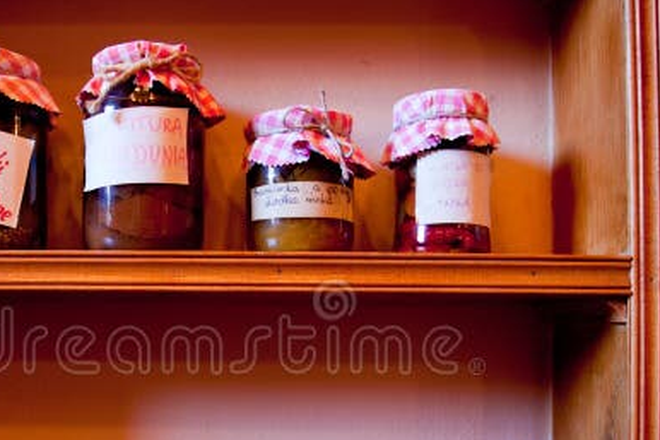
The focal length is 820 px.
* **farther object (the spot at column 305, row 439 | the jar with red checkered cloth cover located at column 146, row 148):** the spot at column 305, row 439
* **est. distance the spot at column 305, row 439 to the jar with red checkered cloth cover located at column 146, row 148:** 33.7 centimetres
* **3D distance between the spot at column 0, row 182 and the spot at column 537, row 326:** 54.0 centimetres
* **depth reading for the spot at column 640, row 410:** 66.7 centimetres
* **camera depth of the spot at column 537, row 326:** 83.4 centimetres
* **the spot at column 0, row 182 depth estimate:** 68.6 centimetres
